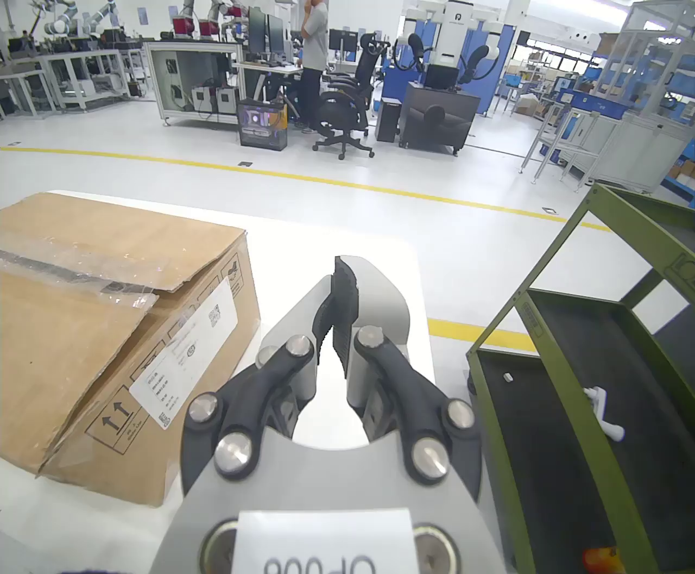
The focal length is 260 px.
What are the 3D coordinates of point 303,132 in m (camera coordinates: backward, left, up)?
(-3.299, 0.423, 1.868)

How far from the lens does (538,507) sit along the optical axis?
0.61 metres

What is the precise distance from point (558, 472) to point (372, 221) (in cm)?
159.1

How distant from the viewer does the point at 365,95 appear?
2.57m

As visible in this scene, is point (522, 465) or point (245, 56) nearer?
point (522, 465)

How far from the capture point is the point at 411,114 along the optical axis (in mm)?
2984

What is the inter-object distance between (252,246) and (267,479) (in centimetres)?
52.3

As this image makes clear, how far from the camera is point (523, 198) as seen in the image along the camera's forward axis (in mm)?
2471

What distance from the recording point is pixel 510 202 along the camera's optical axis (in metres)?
2.37

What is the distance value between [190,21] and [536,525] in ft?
15.84

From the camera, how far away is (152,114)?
347.1 cm

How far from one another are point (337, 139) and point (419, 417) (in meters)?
3.16

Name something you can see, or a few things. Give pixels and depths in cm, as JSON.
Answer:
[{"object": "white label", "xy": [187, 353], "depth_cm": 23.5}, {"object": "green cart", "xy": [570, 381], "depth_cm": 54.5}]

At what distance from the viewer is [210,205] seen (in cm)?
185.7

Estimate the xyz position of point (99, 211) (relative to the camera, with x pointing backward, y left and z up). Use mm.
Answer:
(-305, 286, 81)

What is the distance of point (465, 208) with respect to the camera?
2183 millimetres

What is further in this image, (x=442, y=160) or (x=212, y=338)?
(x=442, y=160)

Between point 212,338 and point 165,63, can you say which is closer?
point 212,338
